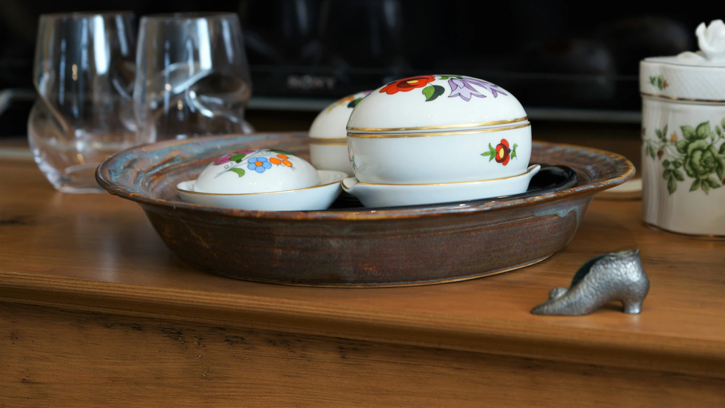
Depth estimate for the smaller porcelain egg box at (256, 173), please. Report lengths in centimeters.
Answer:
Close to 64.1 cm.
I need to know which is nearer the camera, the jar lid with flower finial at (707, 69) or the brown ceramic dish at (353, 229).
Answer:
The brown ceramic dish sits closer.
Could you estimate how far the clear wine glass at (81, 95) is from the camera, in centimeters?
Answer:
Looks like 87.5 cm.
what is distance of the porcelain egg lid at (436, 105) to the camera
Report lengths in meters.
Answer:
The porcelain egg lid at (436, 105) sits about 0.625 m away.
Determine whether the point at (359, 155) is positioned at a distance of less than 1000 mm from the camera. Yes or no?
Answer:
yes
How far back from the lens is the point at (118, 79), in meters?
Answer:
It's roughly 0.894 m from the lens.
